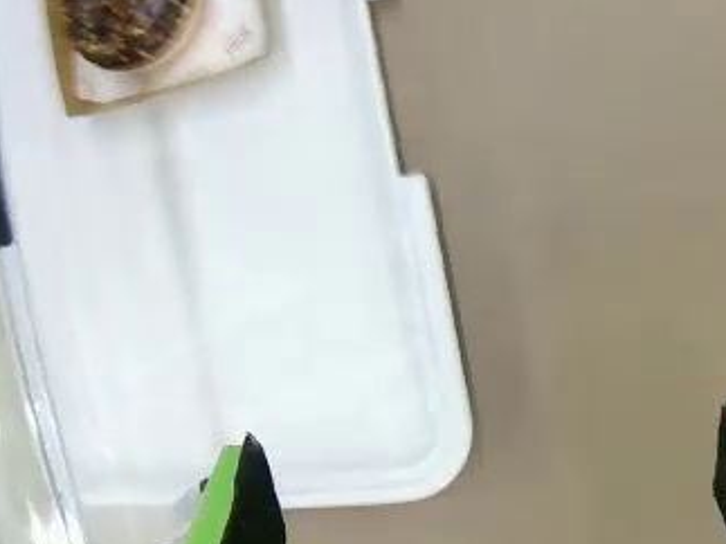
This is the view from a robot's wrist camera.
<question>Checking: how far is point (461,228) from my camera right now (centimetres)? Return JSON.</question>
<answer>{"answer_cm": 45.1}</answer>
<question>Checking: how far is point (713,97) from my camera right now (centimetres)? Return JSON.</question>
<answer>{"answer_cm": 40.5}</answer>
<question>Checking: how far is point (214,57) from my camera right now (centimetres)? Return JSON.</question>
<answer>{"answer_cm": 46.4}</answer>
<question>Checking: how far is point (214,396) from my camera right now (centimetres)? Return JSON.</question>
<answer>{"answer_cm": 49.9}</answer>
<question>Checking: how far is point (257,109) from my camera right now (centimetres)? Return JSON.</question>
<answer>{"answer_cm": 46.4}</answer>
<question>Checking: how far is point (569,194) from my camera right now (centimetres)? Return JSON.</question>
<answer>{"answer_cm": 43.3}</answer>
